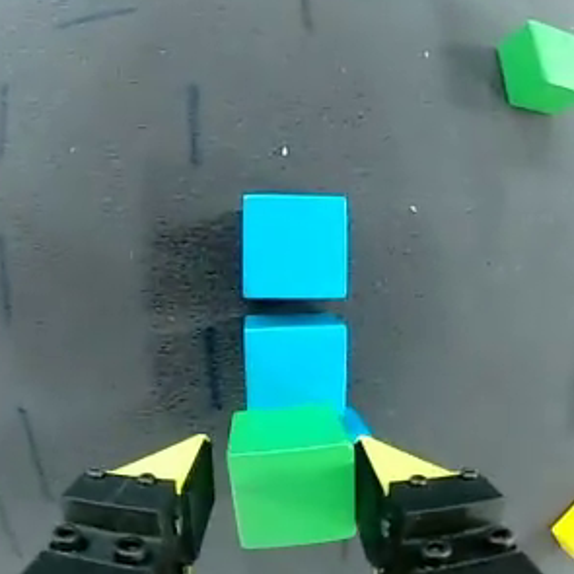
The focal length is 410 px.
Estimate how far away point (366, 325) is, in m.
0.150
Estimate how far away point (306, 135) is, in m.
0.143
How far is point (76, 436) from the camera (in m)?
0.143
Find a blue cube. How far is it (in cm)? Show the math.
Position in the image: (294, 234)
Edge pixels: (244, 247), (347, 247)
Size in pixels = 347 - 244 = 103 px
Actual size ≈ 3.0 cm
Distance = focal length * actual size / size in pixels = 410 * 3.0 / 103 = 11.9 cm
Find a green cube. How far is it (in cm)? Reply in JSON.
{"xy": [290, 454], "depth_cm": 8.8}
